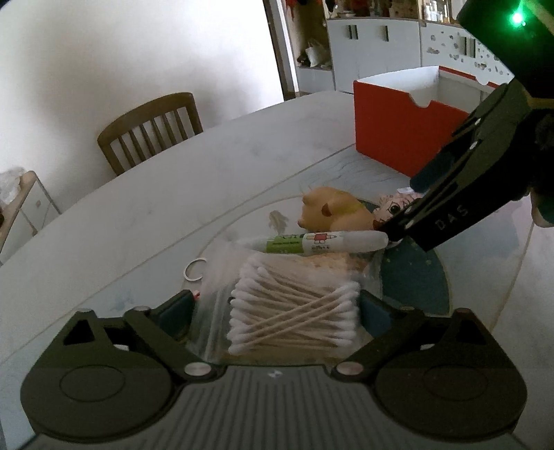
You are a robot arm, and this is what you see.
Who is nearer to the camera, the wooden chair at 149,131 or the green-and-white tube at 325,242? the green-and-white tube
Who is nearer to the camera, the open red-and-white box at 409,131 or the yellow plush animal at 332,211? the yellow plush animal
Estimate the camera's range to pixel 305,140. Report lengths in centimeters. roughly 40.9 cm
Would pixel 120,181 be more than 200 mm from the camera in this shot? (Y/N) Y
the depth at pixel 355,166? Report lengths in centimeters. roughly 33.0 cm
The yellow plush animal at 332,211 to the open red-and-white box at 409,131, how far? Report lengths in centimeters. roughly 15.2 cm
